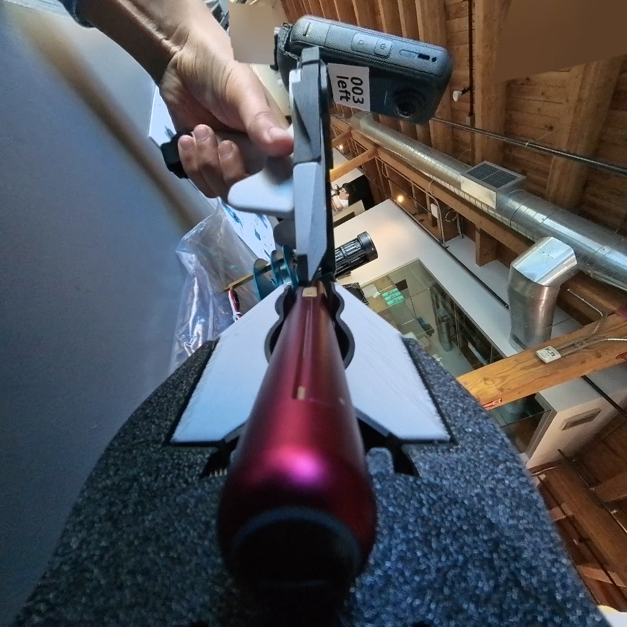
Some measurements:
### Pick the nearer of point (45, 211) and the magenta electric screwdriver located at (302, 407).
the magenta electric screwdriver located at (302, 407)

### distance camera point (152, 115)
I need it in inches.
11.1 in

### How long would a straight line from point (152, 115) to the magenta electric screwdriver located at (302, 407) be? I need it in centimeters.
36.9 cm

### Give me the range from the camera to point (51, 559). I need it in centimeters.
7.6 cm

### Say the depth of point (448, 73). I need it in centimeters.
17.1 cm

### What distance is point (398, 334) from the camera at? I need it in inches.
3.8 in

